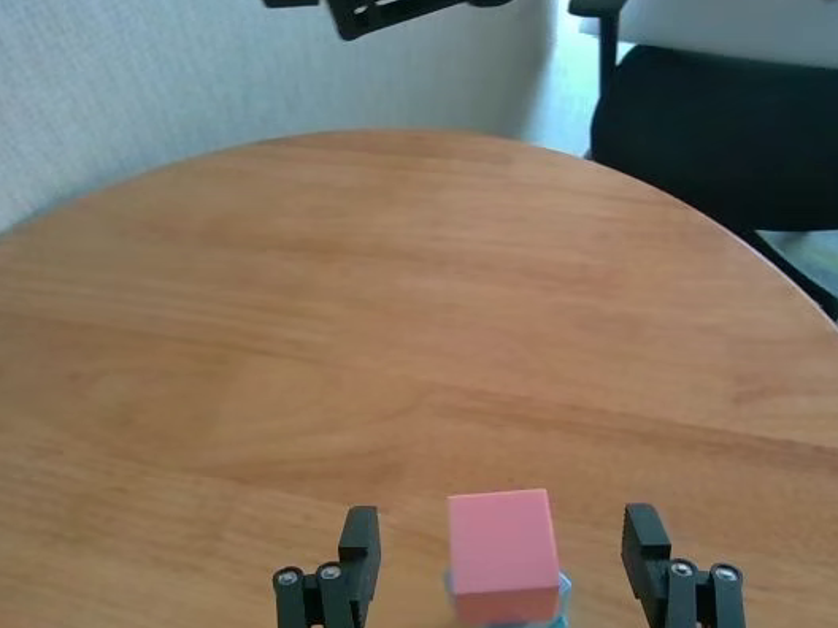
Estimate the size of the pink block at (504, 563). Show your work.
Physical size: about 3.3 cm
Edge pixels: (499, 493), (509, 621)
Size in the image = sqrt((509 - 499)^2 + (621 - 493)^2) = 128 px
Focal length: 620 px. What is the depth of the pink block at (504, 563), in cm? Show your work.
Depth = focal length * physical size / size in the image = 620 * 3.3 / 128 = 16.0 cm
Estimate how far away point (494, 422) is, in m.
0.310
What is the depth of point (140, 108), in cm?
49.3
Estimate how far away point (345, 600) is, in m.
0.138
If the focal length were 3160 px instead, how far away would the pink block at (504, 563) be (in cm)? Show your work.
Depth = focal length * physical size / size in the image = 3160 * 3.3 / 128 = 81.5 cm
